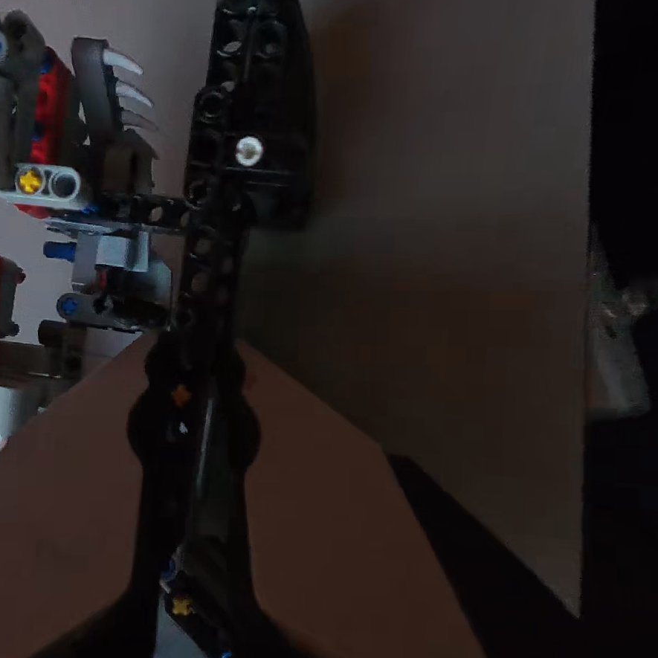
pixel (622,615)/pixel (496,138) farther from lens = Pixel (622,615)
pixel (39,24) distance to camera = 0.224 m
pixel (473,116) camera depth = 0.173 m
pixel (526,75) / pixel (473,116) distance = 0.014 m
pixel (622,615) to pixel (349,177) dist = 0.168 m
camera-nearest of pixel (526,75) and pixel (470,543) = Pixel (470,543)
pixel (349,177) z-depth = 0.179 m
